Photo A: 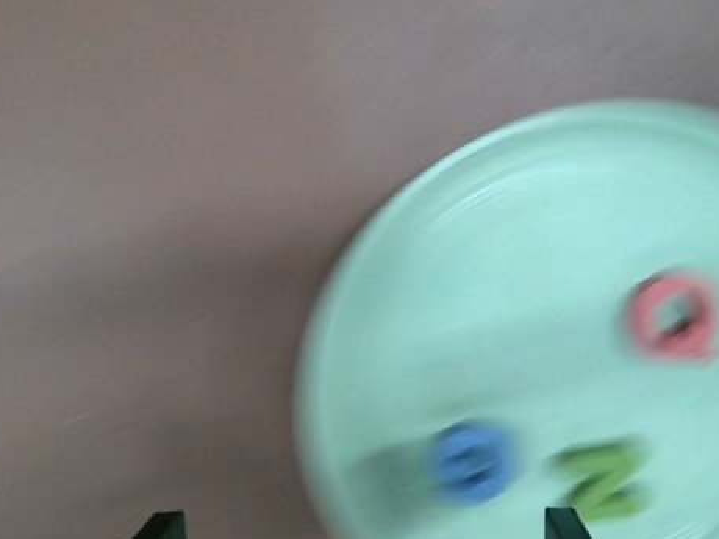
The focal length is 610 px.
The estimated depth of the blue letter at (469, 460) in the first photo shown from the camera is 22 cm.
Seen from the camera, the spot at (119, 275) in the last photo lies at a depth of 23 cm.
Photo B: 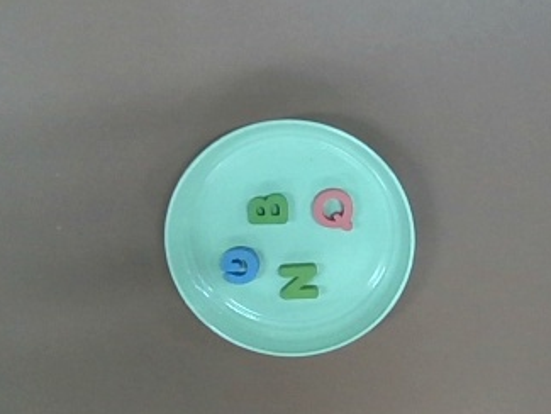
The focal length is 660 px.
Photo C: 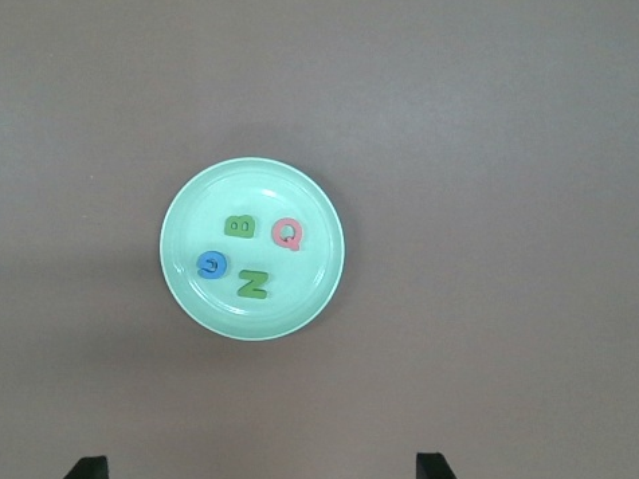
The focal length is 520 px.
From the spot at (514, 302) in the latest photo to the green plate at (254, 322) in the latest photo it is 30 cm.
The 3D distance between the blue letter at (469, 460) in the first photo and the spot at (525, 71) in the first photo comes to 14 cm.
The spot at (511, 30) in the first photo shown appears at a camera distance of 20 cm.
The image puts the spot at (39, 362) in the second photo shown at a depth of 60 cm.
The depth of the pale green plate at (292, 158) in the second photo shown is 53 cm.
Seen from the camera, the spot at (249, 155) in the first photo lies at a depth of 22 cm.
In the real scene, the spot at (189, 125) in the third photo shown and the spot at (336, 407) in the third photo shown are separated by 36 cm, point to point.
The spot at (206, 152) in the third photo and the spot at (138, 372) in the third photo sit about 27 cm from each other.
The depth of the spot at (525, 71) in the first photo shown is 21 cm.
